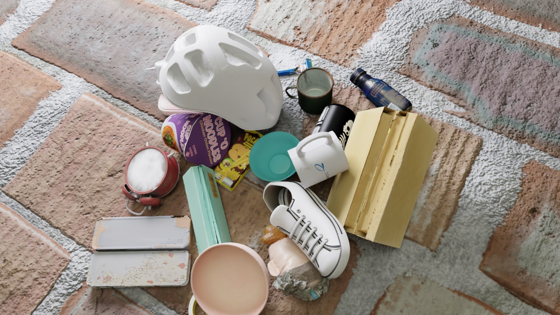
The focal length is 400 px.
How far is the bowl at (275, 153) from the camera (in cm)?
89.9
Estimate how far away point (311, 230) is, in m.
0.723
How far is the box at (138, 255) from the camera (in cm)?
85.1
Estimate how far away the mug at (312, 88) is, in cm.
94.7
